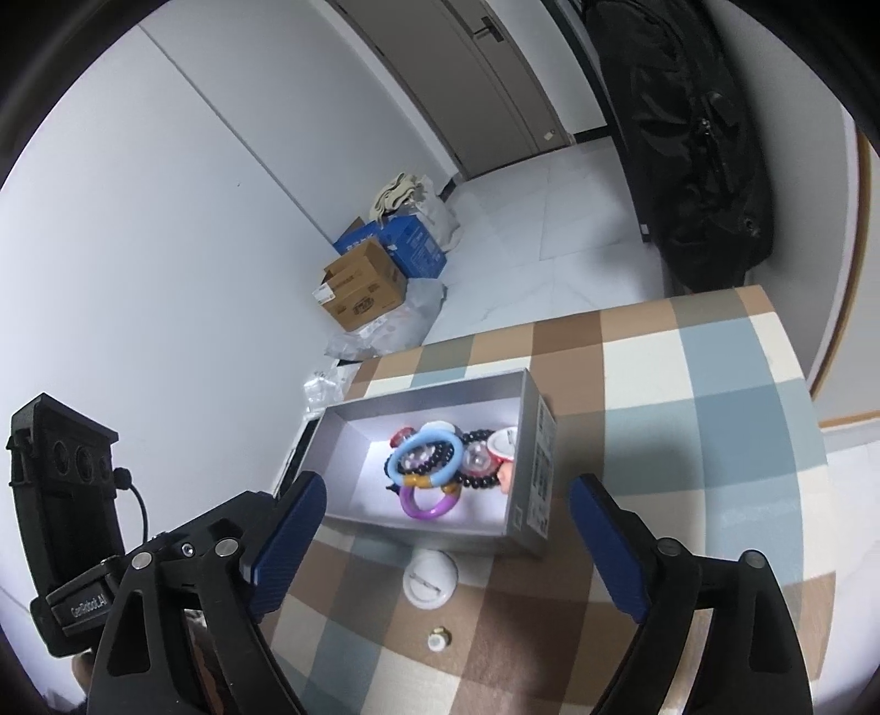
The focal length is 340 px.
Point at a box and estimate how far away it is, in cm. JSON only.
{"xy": [362, 286], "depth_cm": 107.9}
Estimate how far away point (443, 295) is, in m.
1.235
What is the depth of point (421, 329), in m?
1.138
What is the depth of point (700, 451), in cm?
15.6
